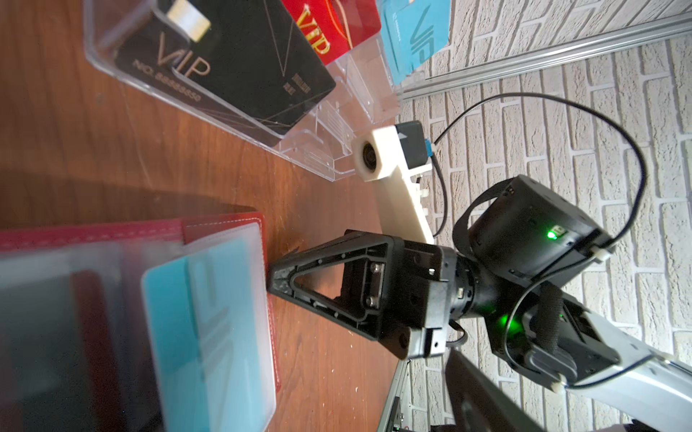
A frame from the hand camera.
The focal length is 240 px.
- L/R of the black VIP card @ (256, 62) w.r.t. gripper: left
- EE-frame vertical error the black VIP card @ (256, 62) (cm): 10.0 up
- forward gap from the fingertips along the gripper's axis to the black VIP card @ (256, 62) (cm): 5.9
